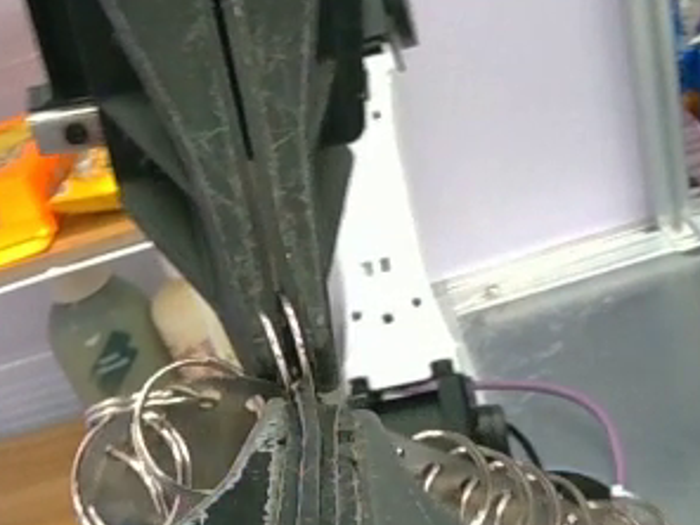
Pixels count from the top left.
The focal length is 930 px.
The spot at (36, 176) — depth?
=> about 53.5 centimetres
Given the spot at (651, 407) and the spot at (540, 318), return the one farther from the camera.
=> the spot at (540, 318)
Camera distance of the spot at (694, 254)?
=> about 77.1 centimetres
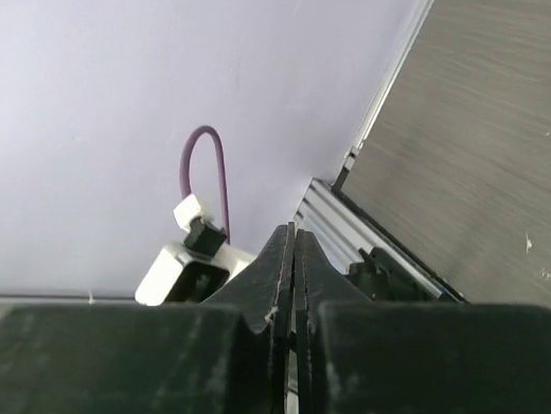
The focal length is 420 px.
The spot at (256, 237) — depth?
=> about 81.0 centimetres
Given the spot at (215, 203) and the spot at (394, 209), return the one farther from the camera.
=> the spot at (215, 203)
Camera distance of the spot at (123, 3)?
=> about 51.6 centimetres
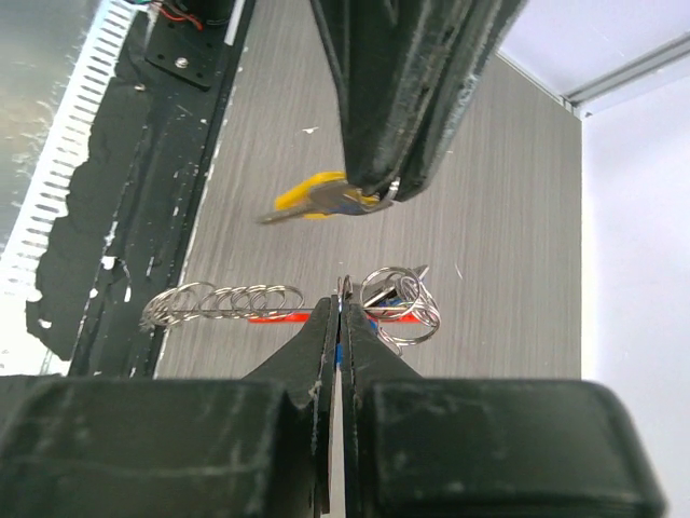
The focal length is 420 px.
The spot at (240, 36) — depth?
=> about 48.6 centimetres
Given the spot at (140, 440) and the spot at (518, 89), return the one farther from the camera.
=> the spot at (518, 89)
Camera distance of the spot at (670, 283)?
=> about 68.6 centimetres
